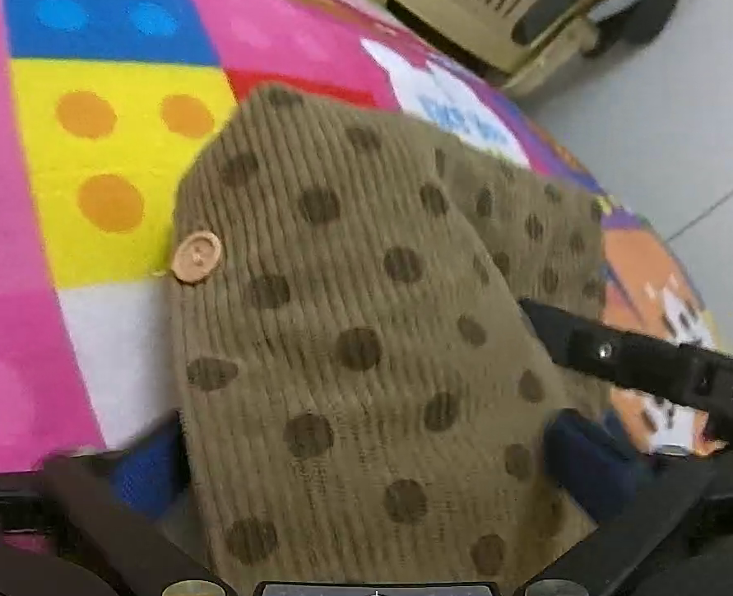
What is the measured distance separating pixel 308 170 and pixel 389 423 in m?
0.06

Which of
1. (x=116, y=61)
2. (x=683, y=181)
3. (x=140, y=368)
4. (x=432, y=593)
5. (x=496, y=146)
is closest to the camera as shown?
(x=432, y=593)

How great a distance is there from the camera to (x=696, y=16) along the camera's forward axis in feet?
2.75

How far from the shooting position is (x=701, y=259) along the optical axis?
0.78m

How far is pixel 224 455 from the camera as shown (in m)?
0.11

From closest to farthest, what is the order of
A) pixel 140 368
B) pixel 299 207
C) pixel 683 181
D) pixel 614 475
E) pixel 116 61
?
pixel 614 475 → pixel 299 207 → pixel 140 368 → pixel 116 61 → pixel 683 181

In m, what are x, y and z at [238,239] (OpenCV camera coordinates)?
(-0.028, -0.013, 0.132)

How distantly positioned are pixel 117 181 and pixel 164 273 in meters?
0.04

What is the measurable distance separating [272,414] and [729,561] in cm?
8.1

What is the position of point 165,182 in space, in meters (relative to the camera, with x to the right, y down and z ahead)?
(-0.068, -0.038, 0.198)

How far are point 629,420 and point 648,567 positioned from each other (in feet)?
0.94

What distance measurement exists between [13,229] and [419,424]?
12.5 centimetres

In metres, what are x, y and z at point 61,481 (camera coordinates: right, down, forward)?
(-0.047, 0.029, 0.085)

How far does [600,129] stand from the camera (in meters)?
0.98

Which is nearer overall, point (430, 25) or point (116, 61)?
point (116, 61)

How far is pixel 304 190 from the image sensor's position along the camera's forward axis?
0.14m

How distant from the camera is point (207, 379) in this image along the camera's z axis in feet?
0.37

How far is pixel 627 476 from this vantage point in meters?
0.10

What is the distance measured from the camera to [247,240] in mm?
131

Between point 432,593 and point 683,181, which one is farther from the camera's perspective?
point 683,181

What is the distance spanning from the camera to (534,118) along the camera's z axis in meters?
1.10

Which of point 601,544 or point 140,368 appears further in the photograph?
point 140,368

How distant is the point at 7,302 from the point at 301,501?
0.10m
